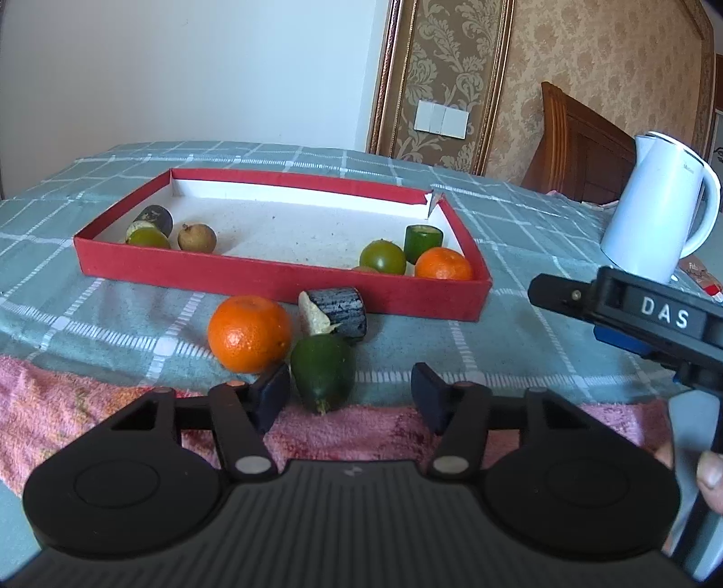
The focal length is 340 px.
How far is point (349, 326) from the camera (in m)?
0.180
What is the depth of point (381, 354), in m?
0.198
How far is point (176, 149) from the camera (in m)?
0.571
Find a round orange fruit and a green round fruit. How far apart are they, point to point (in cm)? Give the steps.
Round orange fruit: at (249, 329), depth ≈ 15.2 cm
Green round fruit: at (382, 256), depth ≈ 24.0 cm
Gap in the image plane ≈ 8.1 cm
Depth gap = 24.0 − 15.2 = 8.8 cm
Straight-line distance = √(gap in the image plane² + depth gap²) = √(8.1² + 8.8²) = 12.0 cm
